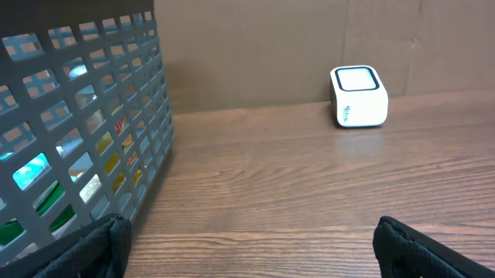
- forward gap from fingertips along the approach axis to the grey basket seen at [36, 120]: 8 cm
- the grey basket lateral offset from jaws: 13 cm left
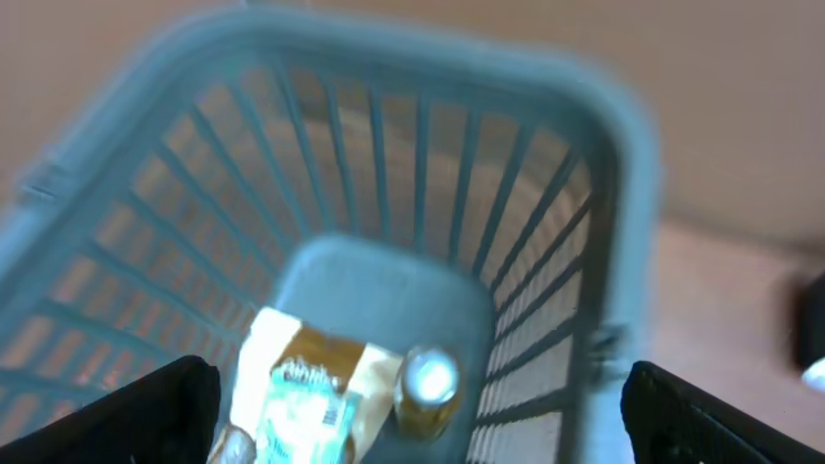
- forward gap from fingertips along the approach axis to the grey basket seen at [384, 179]: 27 cm
- the brown packet lateral offset from jaws: 12 cm left
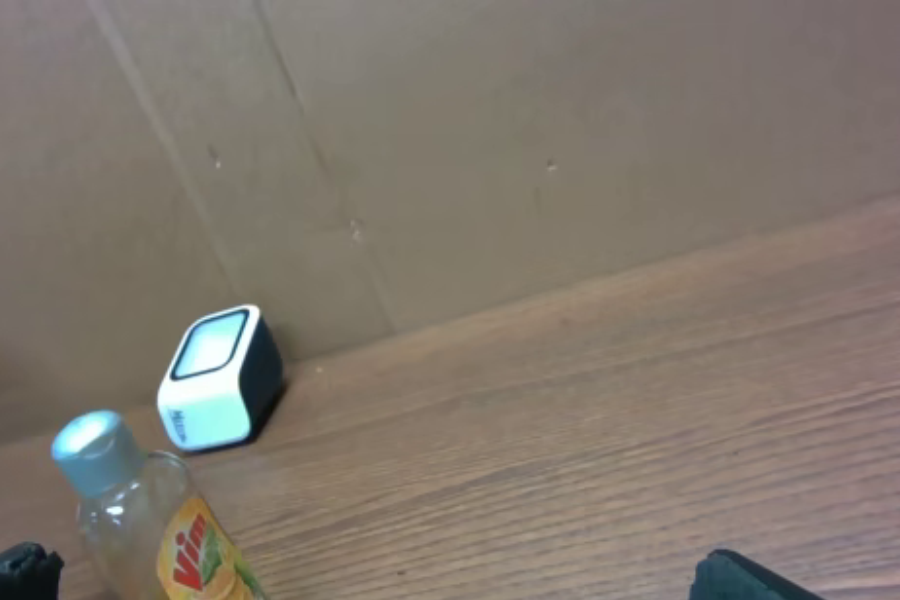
- forward gap from fingertips along the approach axis to the bottle seen at [174, 571]: 14 cm
- the bottle seen at [174, 571] lateral offset from jaws: 10 cm left
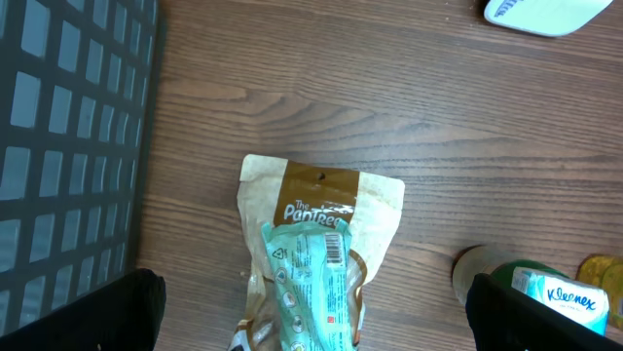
- forward gap from fingertips along the approach axis to the Kleenex pack seen at [578, 300]: 8 cm
- the Kleenex pack seen at [578, 300] lateral offset from jaws: 17 cm right
